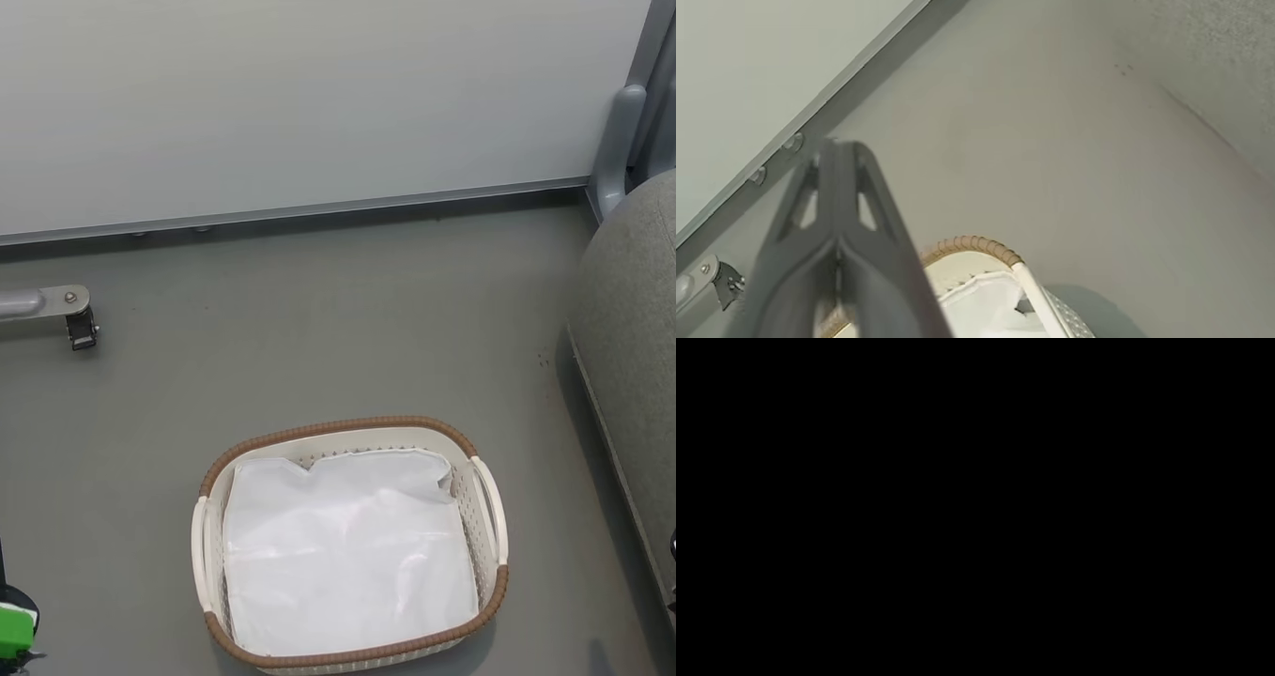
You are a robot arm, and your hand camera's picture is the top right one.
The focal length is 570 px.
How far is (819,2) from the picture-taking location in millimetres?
679

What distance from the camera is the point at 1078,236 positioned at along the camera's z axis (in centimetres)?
57.5

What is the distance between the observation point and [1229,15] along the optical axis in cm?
24.9

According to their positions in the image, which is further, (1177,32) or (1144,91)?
(1144,91)

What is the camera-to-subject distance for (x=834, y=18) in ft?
2.31

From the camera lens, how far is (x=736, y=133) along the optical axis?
0.77 meters

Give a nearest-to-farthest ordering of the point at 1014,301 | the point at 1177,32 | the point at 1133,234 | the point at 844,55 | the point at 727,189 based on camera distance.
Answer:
1. the point at 1177,32
2. the point at 1014,301
3. the point at 1133,234
4. the point at 844,55
5. the point at 727,189

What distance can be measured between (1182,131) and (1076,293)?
170 millimetres

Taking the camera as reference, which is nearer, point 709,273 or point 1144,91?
point 1144,91

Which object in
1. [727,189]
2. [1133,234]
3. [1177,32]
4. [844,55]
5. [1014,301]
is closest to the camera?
[1177,32]

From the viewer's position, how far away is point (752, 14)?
65.2 cm

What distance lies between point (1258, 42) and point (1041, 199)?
1.247ft

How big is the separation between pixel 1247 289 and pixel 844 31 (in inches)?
19.87

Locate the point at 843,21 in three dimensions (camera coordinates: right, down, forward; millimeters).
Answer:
(-168, -191, 713)

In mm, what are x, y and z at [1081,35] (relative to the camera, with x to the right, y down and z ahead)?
(113, -147, 661)

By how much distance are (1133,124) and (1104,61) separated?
0.08 meters

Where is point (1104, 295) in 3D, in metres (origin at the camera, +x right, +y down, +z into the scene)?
(0.104, 0.106, 0.542)

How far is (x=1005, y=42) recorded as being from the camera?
0.72 meters

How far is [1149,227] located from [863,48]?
1.363 ft

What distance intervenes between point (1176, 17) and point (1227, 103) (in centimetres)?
5.0

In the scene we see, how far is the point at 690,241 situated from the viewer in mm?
931

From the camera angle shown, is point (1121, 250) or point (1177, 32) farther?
point (1121, 250)

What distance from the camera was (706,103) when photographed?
0.71 metres
